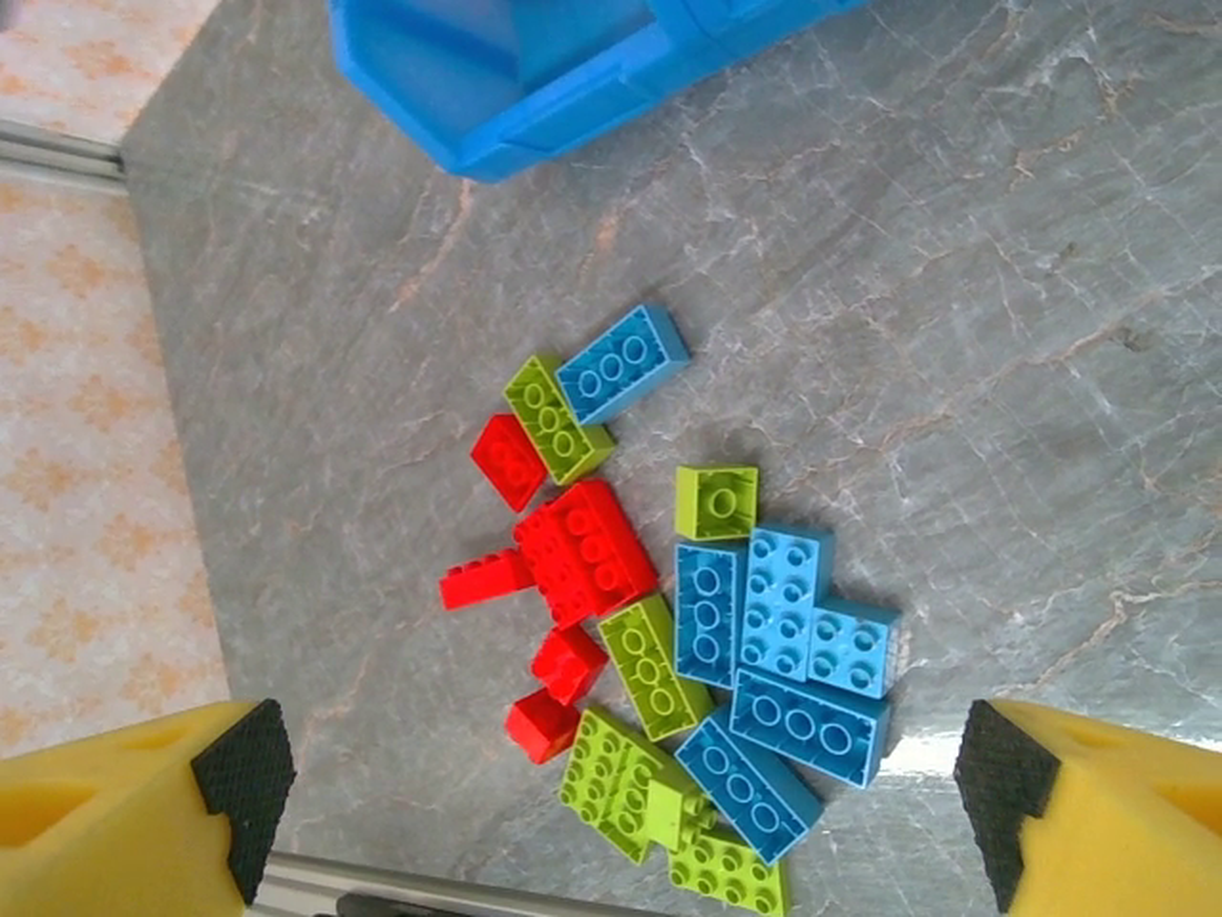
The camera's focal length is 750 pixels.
Length of the straight line joining the light blue brick at [774, 810] and the lime green lego at [569, 447]?
I get 0.199 m.

The light blue brick at [774, 810] length?
around 0.064 m

which of the lime green lego at [569, 447] and the light blue brick at [774, 810] does the camera see from farther away
The more distant is the lime green lego.

